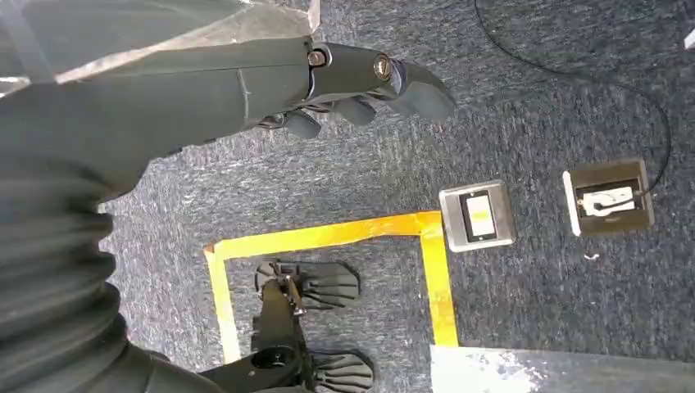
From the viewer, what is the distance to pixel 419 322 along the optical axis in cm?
69.7

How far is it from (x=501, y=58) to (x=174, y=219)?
0.78 m

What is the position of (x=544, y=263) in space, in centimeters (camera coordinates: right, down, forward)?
(34.5, 11.3, 62.3)

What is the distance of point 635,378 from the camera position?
0.60 metres

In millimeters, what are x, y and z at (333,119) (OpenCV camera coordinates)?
(-31, -159, 715)

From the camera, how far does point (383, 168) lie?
0.69m

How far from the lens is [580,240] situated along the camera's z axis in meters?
0.60

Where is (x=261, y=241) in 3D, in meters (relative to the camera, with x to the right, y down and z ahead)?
(-0.191, 0.095, 0.787)

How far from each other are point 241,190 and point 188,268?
0.810ft

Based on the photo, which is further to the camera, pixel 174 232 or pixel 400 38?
pixel 174 232

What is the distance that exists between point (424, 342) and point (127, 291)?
762 millimetres

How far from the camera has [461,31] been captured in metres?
0.63

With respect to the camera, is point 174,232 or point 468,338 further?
point 174,232

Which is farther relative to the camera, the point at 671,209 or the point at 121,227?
the point at 121,227

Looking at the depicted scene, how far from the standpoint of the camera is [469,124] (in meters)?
0.64

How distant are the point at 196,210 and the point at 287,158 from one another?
26.7cm

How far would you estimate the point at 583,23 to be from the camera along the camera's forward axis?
581 mm

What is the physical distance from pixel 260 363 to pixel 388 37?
23.12 inches

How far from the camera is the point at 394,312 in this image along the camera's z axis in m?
0.71

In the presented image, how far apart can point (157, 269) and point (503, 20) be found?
0.93 metres

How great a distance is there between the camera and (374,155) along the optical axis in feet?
2.28
